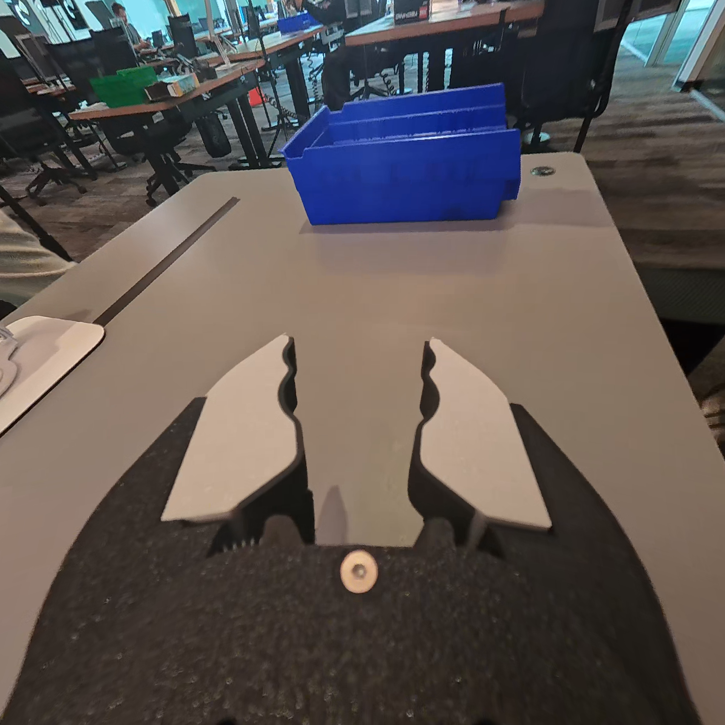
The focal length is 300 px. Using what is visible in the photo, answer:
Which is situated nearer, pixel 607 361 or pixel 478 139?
pixel 607 361

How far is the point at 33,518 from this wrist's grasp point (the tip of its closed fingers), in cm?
28.7

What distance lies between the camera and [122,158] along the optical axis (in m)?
3.786

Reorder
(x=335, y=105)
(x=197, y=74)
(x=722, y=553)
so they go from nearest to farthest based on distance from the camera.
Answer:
(x=722, y=553), (x=197, y=74), (x=335, y=105)

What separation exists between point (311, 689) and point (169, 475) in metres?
0.049

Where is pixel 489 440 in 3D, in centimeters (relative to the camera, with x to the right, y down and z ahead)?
(3.3, 2.0, 7.9)

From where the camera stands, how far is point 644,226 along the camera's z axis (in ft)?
5.150

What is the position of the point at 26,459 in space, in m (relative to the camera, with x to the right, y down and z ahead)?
(-0.289, 0.083, 0.262)

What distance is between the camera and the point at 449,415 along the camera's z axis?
0.086 meters

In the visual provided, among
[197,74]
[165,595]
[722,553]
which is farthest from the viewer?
[197,74]

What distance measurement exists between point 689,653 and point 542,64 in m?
1.998

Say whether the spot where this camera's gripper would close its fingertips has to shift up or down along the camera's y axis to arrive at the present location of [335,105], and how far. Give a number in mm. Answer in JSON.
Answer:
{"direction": "up", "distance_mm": 3061}

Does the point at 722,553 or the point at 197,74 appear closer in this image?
the point at 722,553

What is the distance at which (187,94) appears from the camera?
1.743 metres

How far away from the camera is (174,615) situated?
4.4 cm

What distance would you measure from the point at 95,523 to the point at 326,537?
15.9 cm

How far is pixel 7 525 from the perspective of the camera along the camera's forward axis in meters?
0.226

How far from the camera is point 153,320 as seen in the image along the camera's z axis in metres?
0.365

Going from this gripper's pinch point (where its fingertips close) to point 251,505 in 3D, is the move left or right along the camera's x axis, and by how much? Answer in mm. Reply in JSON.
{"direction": "left", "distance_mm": 22}

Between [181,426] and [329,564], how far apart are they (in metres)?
0.054

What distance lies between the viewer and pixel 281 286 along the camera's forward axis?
37.6 centimetres

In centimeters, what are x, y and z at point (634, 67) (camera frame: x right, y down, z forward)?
(301.2, -325.8, 336.2)

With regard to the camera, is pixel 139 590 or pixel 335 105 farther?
pixel 335 105

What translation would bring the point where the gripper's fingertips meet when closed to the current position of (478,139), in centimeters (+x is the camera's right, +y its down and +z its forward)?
(12.7, -23.2, 18.7)

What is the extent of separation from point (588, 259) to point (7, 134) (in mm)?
4490

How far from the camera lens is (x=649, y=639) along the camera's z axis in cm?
4.6

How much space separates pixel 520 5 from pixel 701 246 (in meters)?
1.299
